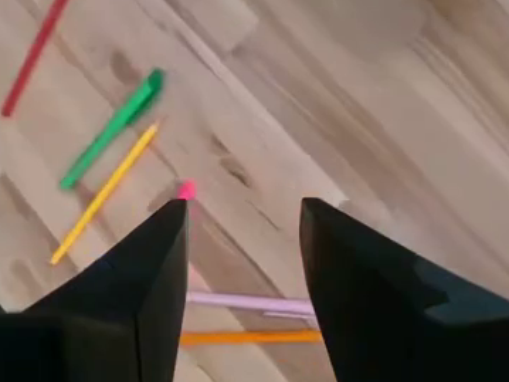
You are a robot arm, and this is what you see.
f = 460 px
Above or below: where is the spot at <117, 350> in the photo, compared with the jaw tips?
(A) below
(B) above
(A) below
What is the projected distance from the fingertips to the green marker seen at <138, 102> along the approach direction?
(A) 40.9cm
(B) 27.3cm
(B) 27.3cm
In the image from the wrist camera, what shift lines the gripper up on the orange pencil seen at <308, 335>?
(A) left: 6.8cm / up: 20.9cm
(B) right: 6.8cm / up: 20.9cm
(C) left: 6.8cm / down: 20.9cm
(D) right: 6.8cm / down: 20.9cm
(D) right: 6.8cm / down: 20.9cm
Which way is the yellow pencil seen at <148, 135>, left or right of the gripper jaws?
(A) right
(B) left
(B) left
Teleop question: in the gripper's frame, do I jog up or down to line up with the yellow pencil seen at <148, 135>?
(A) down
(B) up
(A) down
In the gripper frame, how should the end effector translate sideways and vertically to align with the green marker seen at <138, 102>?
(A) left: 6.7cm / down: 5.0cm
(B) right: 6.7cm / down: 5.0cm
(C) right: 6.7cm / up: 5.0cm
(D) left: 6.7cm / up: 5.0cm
(A) left: 6.7cm / down: 5.0cm
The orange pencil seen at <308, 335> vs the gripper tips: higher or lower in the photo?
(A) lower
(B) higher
(A) lower
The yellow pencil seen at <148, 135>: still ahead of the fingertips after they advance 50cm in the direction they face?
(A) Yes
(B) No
(B) No
